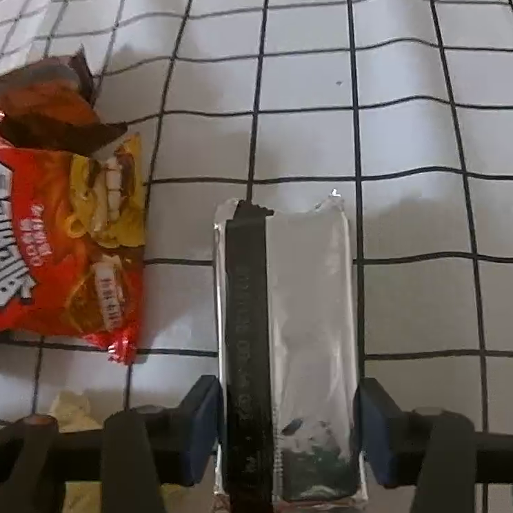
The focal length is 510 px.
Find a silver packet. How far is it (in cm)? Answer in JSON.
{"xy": [287, 461], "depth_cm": 12.7}
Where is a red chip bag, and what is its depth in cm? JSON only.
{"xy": [38, 234], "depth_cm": 18.2}
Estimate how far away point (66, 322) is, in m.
0.185
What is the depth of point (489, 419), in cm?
17.2
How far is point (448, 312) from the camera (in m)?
0.187
